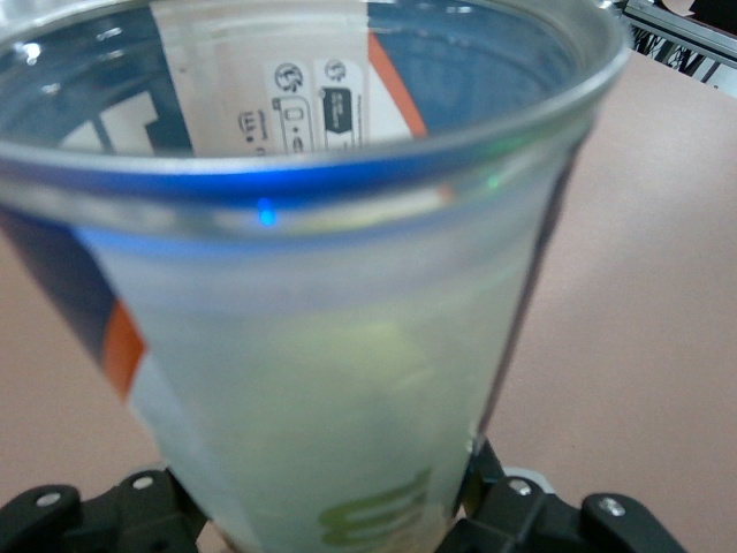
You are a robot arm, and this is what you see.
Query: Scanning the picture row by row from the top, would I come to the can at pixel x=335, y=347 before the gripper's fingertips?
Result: Yes.
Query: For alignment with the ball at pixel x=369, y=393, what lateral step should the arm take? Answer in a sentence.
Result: The lateral shift required before the jaws line up with the ball at pixel x=369, y=393 is 1.0 centimetres right.
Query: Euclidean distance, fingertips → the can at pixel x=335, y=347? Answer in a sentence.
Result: Right now, the can at pixel x=335, y=347 is 9.2 centimetres from the gripper tips.
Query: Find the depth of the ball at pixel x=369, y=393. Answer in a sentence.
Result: The depth of the ball at pixel x=369, y=393 is 9.1 centimetres.
